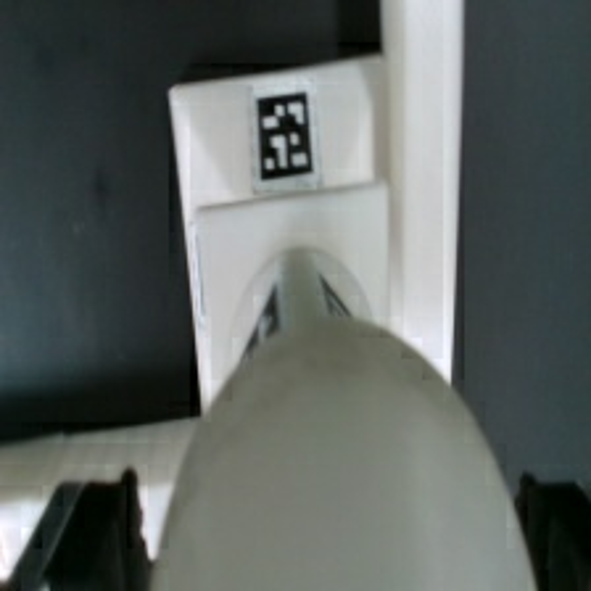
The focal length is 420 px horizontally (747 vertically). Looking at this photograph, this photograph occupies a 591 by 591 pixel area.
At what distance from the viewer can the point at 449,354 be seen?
0.554ft

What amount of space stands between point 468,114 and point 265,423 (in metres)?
0.16

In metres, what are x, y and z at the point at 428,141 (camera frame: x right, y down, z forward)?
(0.046, -0.030, 0.150)

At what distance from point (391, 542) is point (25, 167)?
0.18 m

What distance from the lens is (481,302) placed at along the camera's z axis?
0.20m

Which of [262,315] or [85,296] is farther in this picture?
[85,296]

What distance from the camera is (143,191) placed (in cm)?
17.8

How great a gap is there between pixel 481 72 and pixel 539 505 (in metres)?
0.13

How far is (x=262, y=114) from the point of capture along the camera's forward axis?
0.16 meters

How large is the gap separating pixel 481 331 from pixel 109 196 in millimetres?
174

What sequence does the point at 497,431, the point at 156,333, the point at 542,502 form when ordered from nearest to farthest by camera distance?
the point at 542,502 < the point at 156,333 < the point at 497,431

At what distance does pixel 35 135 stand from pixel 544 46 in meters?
0.21

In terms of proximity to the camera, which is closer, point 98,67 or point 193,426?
point 98,67

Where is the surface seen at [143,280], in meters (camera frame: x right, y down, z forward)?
(-0.069, -0.002, 0.185)

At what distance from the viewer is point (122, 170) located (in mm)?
175

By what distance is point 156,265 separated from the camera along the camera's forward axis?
0.18 meters

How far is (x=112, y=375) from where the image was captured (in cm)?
19.3

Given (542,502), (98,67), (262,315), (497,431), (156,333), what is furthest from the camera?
(497,431)

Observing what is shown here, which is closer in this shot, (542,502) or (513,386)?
(542,502)

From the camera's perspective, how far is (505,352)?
8.09 inches

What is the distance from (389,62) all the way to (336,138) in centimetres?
2.8

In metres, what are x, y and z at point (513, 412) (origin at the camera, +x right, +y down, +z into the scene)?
(0.108, 0.035, 0.212)

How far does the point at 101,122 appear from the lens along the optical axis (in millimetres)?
171
